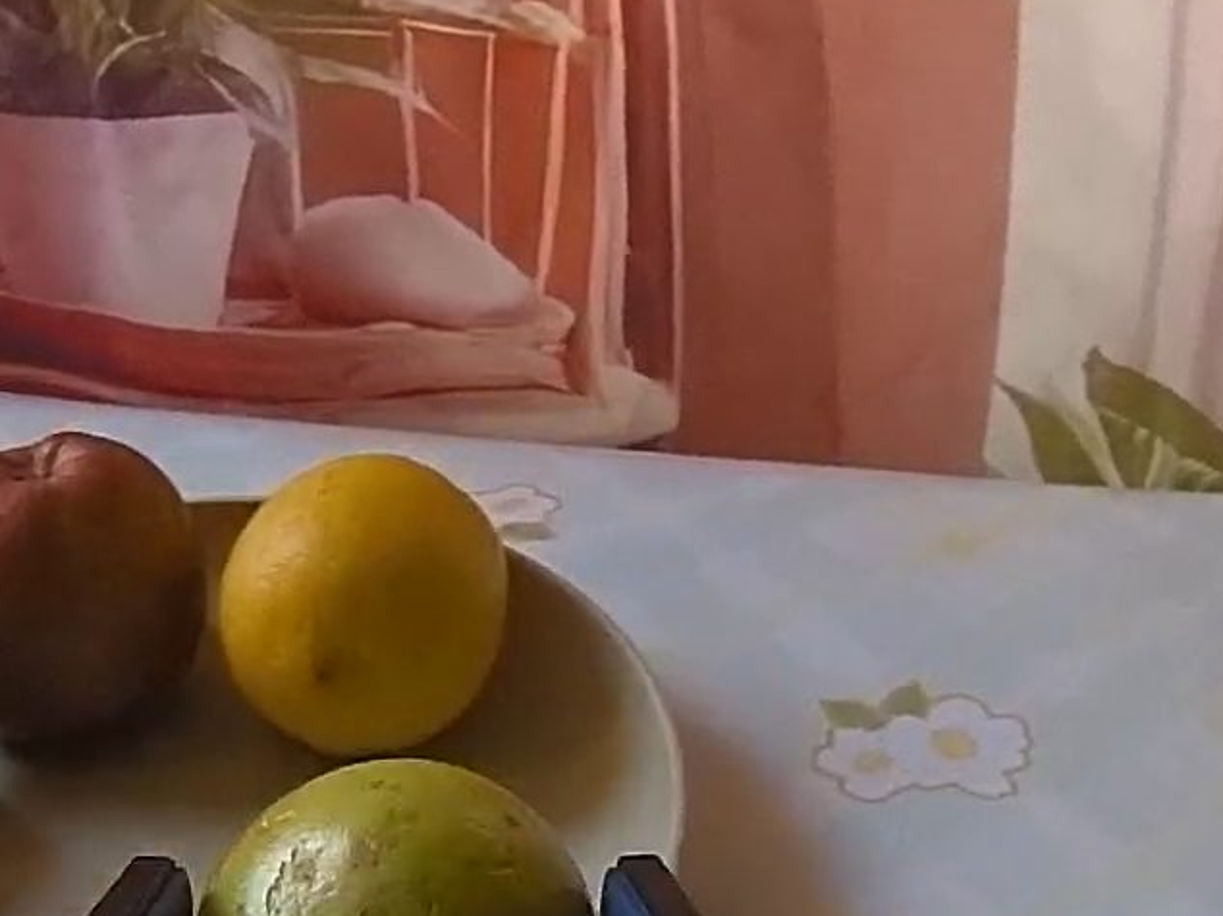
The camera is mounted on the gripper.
The span of the yellow fruit @ <361, 592> from edge to edge is 0.054 m.
The depth of the yellow fruit @ <361, 592> is 0.258 m.
The red apple @ <51, 567> lies at a distance from the cream plate @ <18, 845> of about 0.055 m.
The red apple @ <51, 567> has a depth from the camera of 0.269 m.
